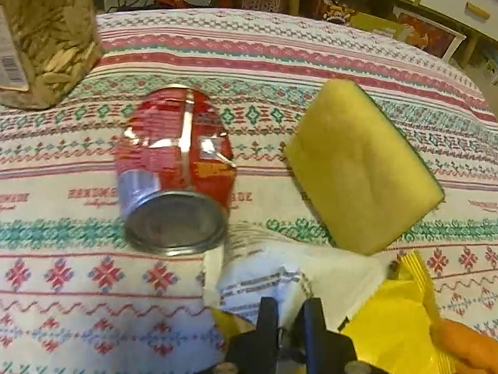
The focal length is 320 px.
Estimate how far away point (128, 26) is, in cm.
23.4
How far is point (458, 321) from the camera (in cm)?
17.9
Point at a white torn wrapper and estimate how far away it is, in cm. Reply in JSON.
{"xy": [258, 263], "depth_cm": 13.8}
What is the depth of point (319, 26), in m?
0.308
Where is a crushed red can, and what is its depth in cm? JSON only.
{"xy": [173, 166], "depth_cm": 13.8}
